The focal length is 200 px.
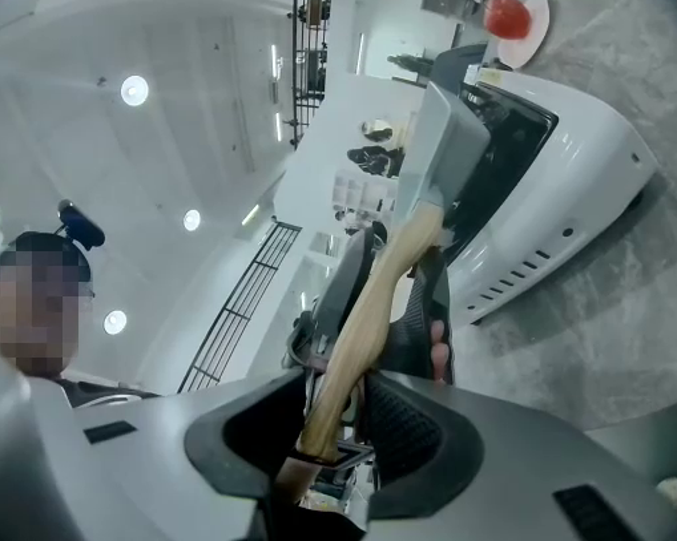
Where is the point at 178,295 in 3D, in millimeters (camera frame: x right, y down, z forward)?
(-3932, 632, 4126)

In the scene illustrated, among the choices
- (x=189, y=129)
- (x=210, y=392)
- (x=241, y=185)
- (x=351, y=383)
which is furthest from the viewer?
(x=241, y=185)

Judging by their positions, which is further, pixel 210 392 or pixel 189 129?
pixel 189 129

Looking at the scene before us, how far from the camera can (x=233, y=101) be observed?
4077 millimetres

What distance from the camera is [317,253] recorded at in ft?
17.145

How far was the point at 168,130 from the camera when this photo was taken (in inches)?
114.89

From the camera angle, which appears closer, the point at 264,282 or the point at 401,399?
the point at 401,399

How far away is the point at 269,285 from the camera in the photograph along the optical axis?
15.113ft

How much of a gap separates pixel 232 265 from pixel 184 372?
2.776 metres

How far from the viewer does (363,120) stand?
3008mm

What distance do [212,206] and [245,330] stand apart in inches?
132.11

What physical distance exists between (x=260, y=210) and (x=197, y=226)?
2.116m

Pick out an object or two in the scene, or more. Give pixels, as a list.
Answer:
- pan [447,149]

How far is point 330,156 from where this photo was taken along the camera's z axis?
370.7cm

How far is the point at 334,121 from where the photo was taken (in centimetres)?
317.9

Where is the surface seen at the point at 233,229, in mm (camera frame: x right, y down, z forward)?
(-3131, -1236, 5488)

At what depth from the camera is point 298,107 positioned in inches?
168.18

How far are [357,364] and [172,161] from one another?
17.706 ft
